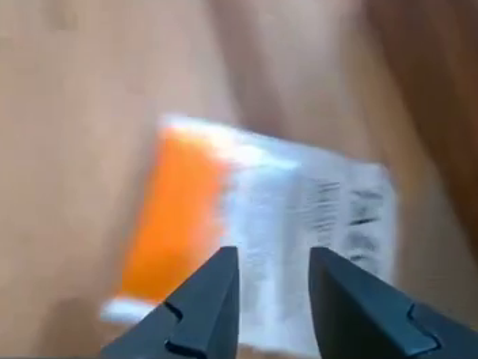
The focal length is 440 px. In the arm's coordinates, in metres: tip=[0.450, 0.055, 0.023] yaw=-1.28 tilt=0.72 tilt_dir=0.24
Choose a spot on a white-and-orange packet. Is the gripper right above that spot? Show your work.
White-and-orange packet: at (251, 249)
Where the gripper would land: (271, 281)
Error right in the picture ≈ -0.006 m
Error up in the picture ≈ 0.010 m
Picture right, in the arm's axes = (cos(yaw), sin(yaw)) = (cos(-1.28), sin(-1.28)) = (0.287, -0.958)
Picture up, in the arm's axes = (-sin(yaw), cos(yaw)) = (0.958, 0.287)
Move = error right × picture right + error up × picture up = -0.006 × (0.287, -0.958) + 0.010 × (0.958, 0.287) = (0.008, 0.009) m
Goal = tip + move = (0.450, 0.055) + (0.008, 0.009) = (0.458, 0.064) m
Distance to move = √(0.008² + 0.009²) = 0.012 m
Lined up (within 0.02 m)? 0.012 < 0.02, so yes
